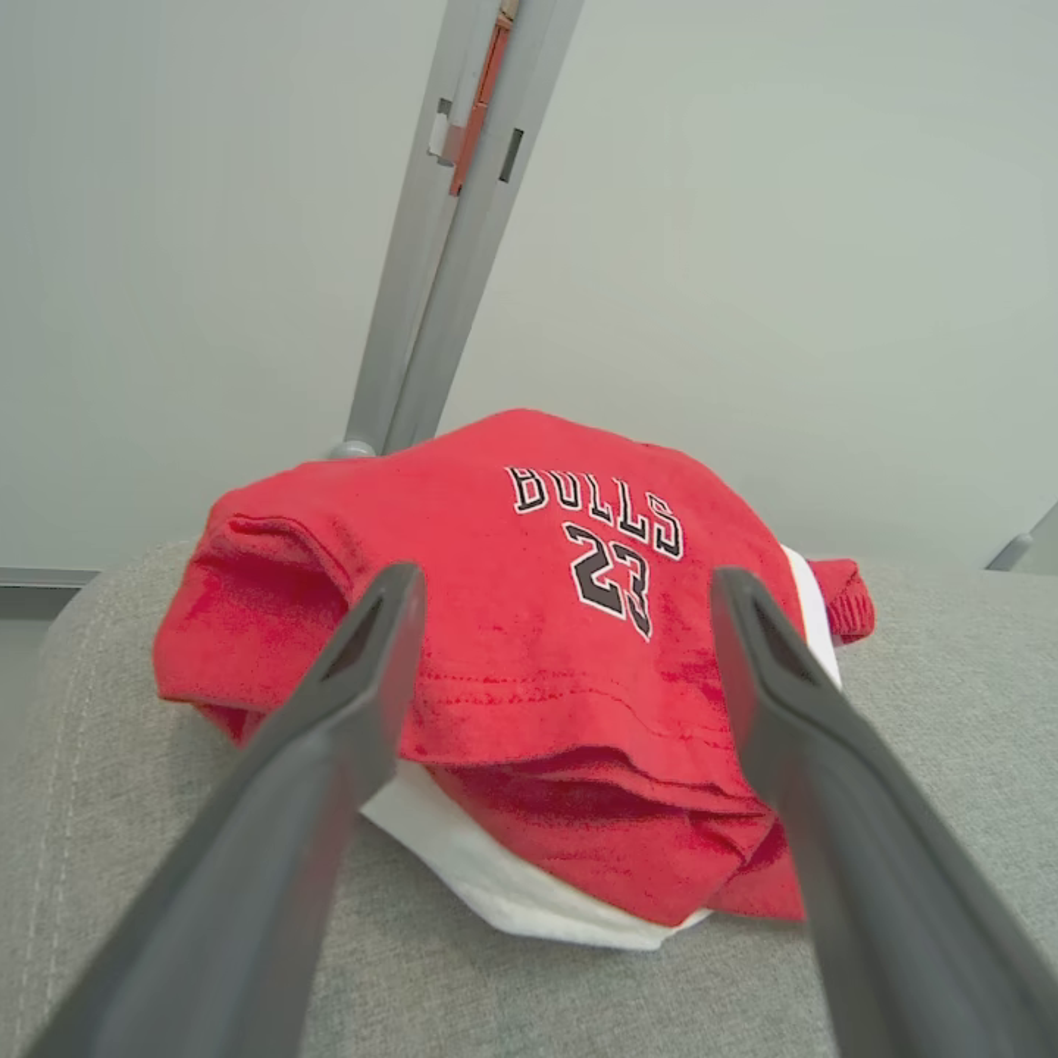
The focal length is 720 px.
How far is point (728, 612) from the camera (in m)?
0.10
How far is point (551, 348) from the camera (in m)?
0.62
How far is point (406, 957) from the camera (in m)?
0.20
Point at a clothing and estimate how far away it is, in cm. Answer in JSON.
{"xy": [544, 689], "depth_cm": 16.2}
